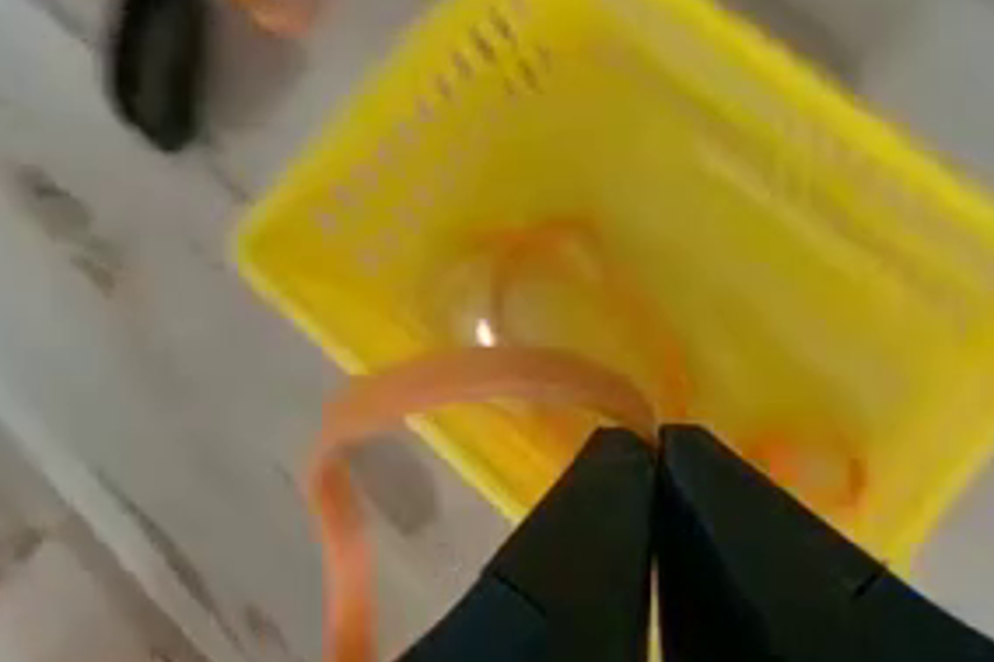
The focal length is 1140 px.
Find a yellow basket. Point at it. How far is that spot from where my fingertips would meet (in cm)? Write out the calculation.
Where the fingertips would meet: pixel (658, 485), depth ≈ 11.0 cm
Yellow basket: pixel (589, 113), depth ≈ 30.2 cm
Forward = object depth - fingertip depth = 30.2 - 11.0 = 19.2 cm
Right of the fingertips ≈ -0.1 cm
Down from the fingertips ≈ -6.5 cm
Total distance = √(forward² + right² + down²) = √(19.2² + (-0.1)² + (-6.5)²) = 20.3 cm
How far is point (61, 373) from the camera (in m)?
0.311
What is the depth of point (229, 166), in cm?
31.8
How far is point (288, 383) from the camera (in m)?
0.301
